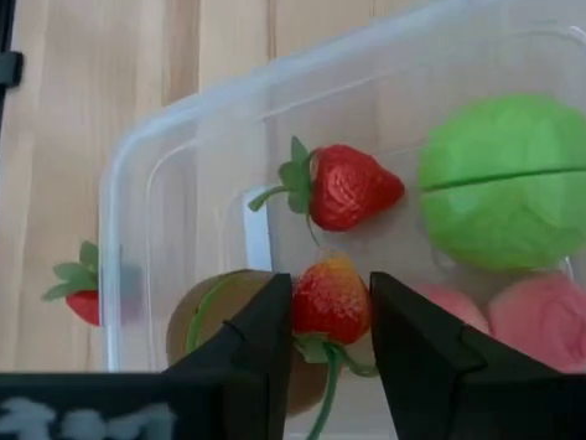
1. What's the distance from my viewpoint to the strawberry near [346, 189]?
Roughly 139 mm
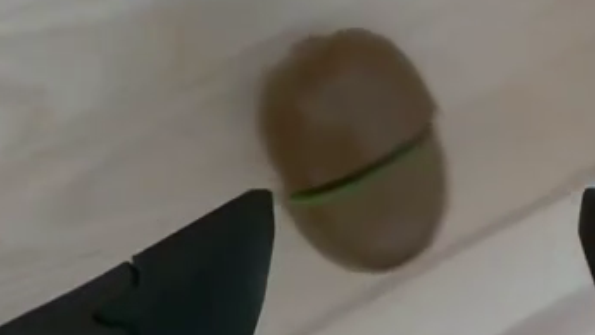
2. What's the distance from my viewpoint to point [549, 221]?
Roughly 209 mm
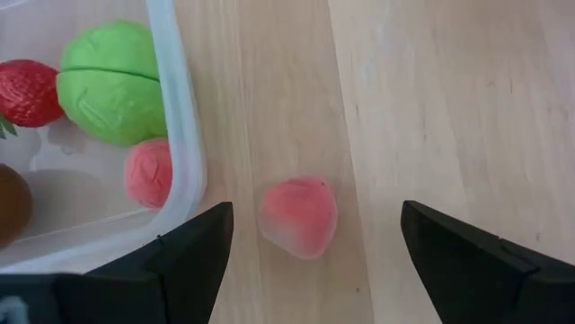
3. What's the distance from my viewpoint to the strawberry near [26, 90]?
Roughly 127 mm
